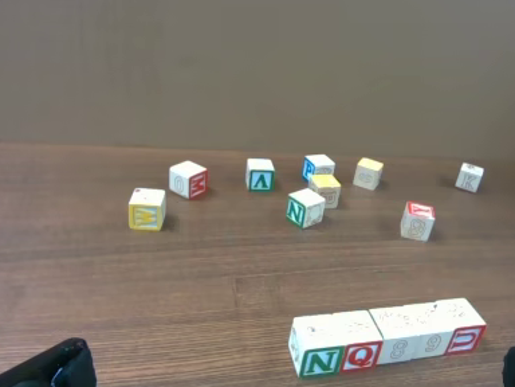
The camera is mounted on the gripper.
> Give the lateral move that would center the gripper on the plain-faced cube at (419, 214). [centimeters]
right 12.0 centimetres
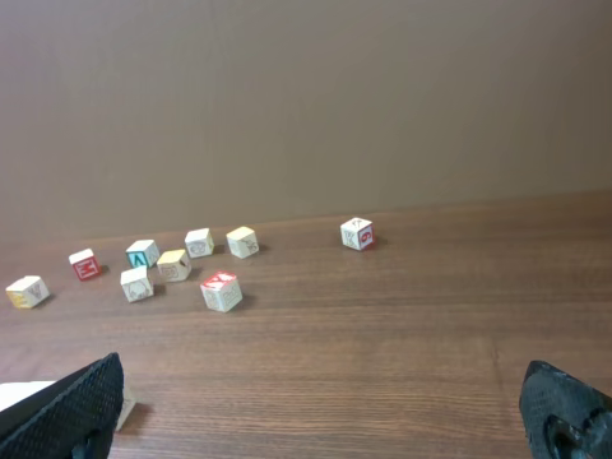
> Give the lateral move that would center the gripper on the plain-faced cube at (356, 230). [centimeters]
right 4.0 centimetres
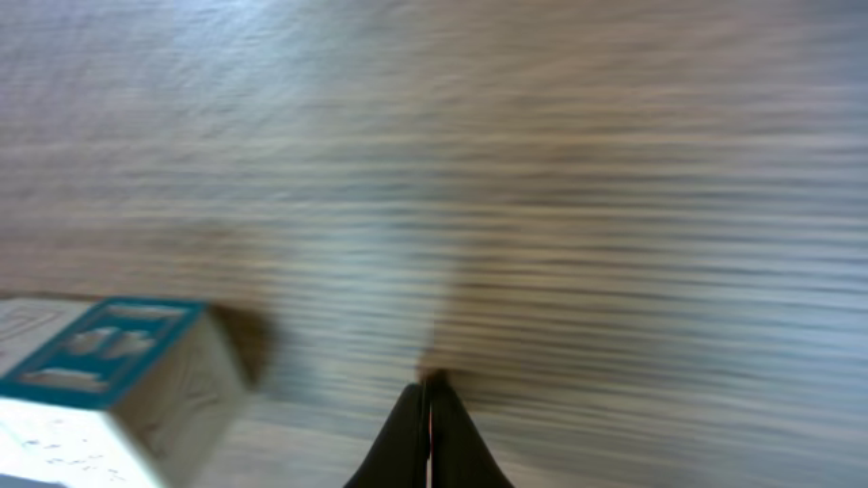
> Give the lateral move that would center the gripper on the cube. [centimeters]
left 5.4 centimetres
